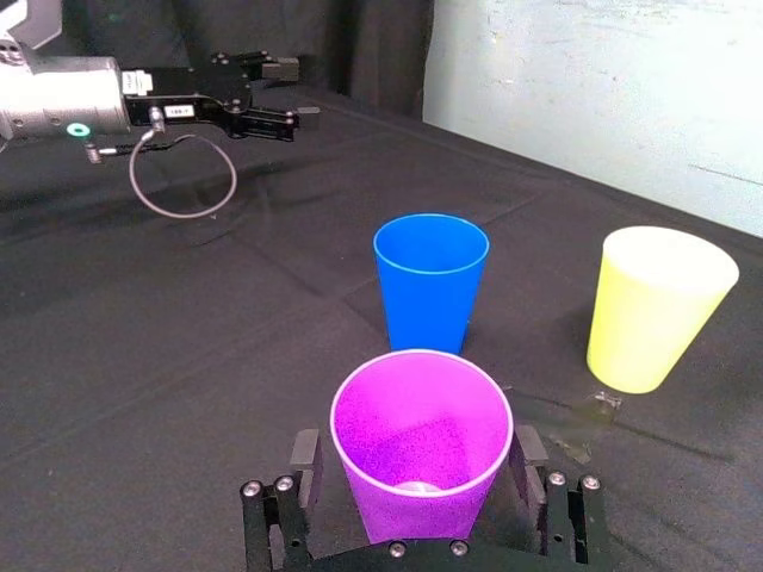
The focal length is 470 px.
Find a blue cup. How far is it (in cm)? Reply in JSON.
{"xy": [429, 280], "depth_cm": 23.7}
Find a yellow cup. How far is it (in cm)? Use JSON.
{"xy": [656, 310], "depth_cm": 23.3}
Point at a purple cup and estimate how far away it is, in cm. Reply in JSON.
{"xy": [420, 442], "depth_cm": 21.8}
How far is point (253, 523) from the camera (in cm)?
14.3
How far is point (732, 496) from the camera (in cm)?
22.5
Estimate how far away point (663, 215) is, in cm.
44.9
